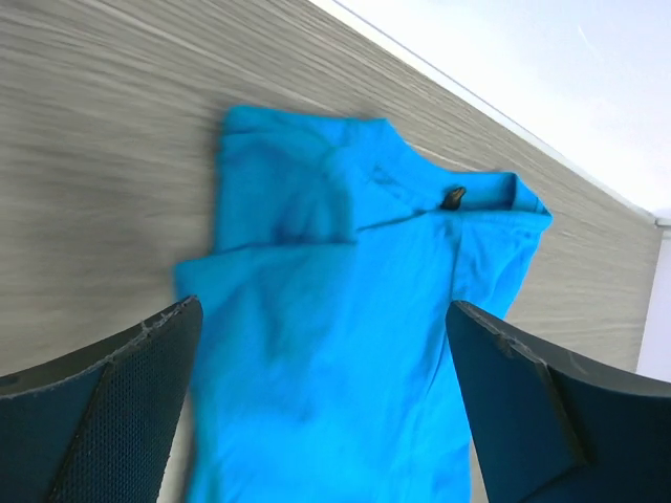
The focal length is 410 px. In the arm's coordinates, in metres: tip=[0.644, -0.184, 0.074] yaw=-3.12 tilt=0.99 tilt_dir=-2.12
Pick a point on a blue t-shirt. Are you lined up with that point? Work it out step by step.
Blue t-shirt: at (346, 283)
Spot straight below the gripper: (272, 289)
Gap right in the image: about 0.043 m
Gap up in the image: about -0.001 m
Image right, in the arm's axes = (cos(yaw), sin(yaw)) = (cos(-3.12), sin(-3.12)) = (-1.000, -0.022)
Image up, in the arm's axes = (-sin(yaw), cos(yaw)) = (0.022, -1.000)
Move = gap right * image right + gap up * image up = 0.043 * (-1.000, -0.022) + (-0.001) * (0.022, -1.000) = (-0.043, 0.000) m
New position = tip + move = (0.644, -0.184) + (-0.043, 0.000) = (0.601, -0.184) m
Distance to move = sqrt((-0.043)^2 + 0.000^2) = 0.043 m
Lined up (within 0.02 m)? 0.043 >= 0.02, so no
